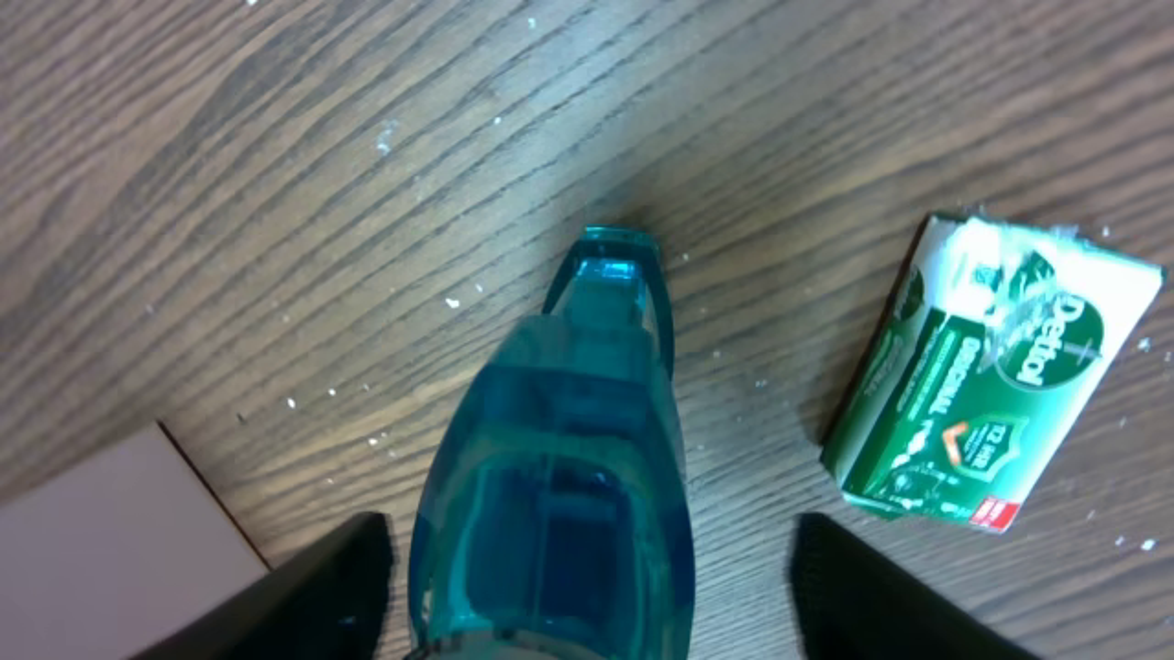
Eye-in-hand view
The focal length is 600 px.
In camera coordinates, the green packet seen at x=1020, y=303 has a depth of 15.6 cm.
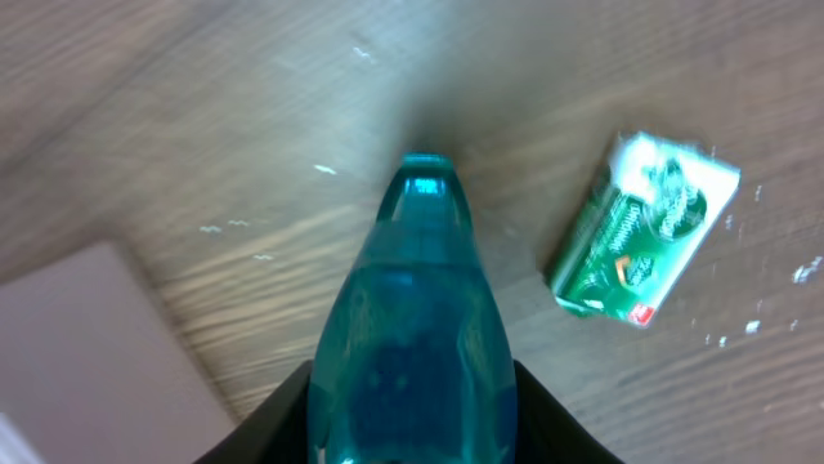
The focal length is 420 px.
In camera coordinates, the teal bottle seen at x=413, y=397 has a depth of 6.1 cm.
